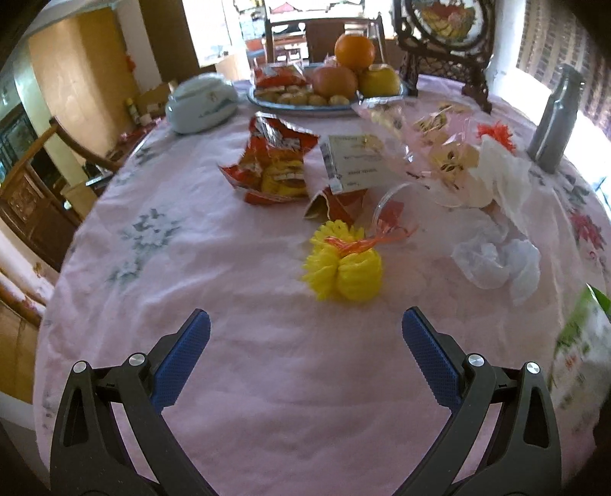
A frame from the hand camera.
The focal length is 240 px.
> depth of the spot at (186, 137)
0.339 m from the camera.
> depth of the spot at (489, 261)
0.137 m from the camera.
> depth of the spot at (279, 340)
0.145 m from the camera.
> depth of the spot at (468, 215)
0.188 m from the camera.
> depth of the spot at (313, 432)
0.108 m from the camera.
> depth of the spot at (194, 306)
0.162 m from the camera.
